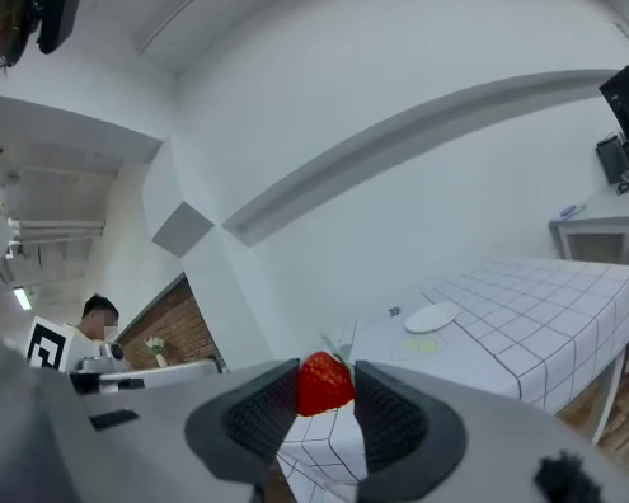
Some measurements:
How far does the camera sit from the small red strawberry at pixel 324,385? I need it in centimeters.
9.4 centimeters.
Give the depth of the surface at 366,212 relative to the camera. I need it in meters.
0.817 meters.
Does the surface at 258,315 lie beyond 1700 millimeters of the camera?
No.
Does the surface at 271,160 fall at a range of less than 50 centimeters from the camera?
No.
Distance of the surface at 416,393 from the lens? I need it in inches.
2.4 inches.
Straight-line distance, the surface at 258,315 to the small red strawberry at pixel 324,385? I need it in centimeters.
85.8 centimeters.
